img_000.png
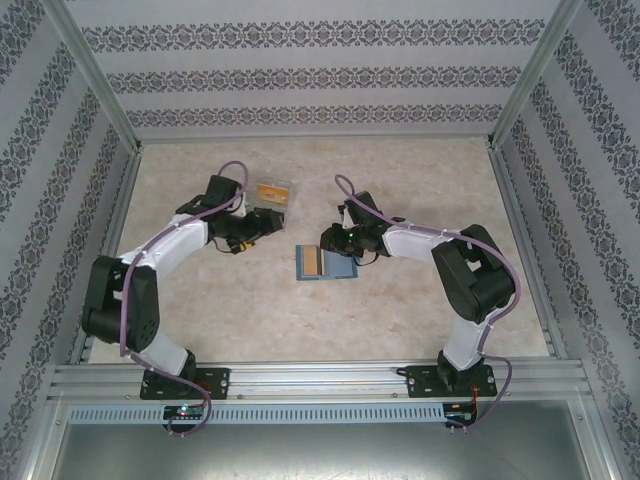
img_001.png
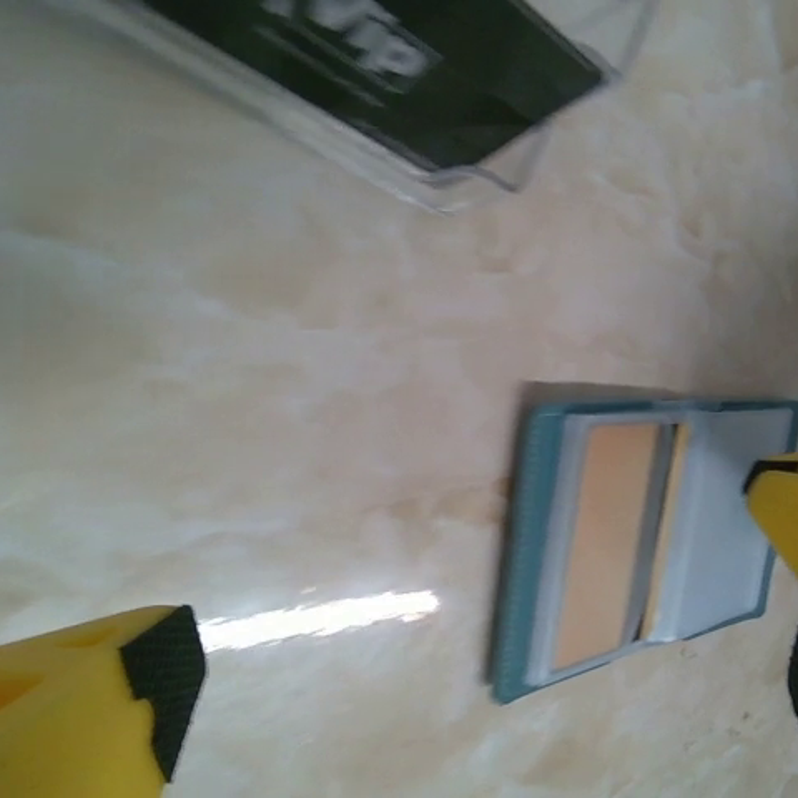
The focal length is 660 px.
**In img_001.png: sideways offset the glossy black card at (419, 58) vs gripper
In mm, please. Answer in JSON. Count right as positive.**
{"right_mm": -16}

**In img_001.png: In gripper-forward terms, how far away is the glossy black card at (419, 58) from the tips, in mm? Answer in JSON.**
{"answer_mm": 84}

